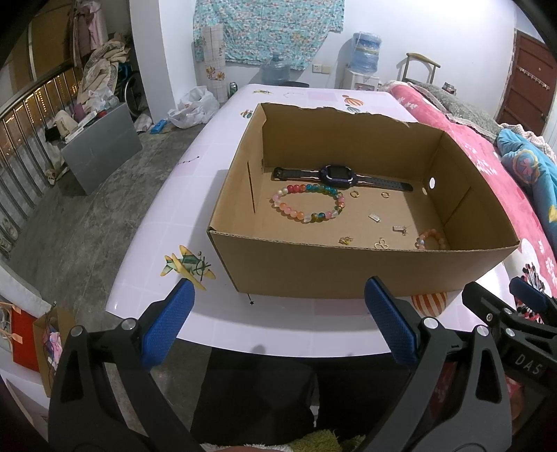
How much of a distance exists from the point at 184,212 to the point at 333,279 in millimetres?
224

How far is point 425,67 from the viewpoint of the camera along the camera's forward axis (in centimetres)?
136.2

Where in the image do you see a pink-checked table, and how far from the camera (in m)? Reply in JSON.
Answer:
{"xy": [195, 194], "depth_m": 0.306}

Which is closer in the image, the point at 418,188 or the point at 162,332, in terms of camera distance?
the point at 162,332

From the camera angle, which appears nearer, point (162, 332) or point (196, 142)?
point (162, 332)

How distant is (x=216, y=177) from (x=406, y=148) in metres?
0.311

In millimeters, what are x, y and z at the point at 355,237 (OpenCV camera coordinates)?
(95, 21, 257)

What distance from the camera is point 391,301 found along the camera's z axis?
0.079 metres

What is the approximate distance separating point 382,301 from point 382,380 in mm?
155

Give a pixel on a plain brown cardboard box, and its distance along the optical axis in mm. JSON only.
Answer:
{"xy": [362, 267], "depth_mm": 148}

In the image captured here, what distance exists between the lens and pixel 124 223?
0.863m

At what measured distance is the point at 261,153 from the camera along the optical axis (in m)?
0.304

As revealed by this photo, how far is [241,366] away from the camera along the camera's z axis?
0.178 m

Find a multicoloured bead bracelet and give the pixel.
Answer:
(308, 203)

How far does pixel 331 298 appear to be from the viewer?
0.686 feet

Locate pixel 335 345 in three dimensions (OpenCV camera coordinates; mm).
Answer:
(55, 124, 182)

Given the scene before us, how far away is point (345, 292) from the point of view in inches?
7.64

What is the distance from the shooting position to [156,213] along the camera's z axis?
285mm

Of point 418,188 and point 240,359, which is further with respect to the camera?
point 418,188

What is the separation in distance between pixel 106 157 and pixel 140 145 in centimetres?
29.8
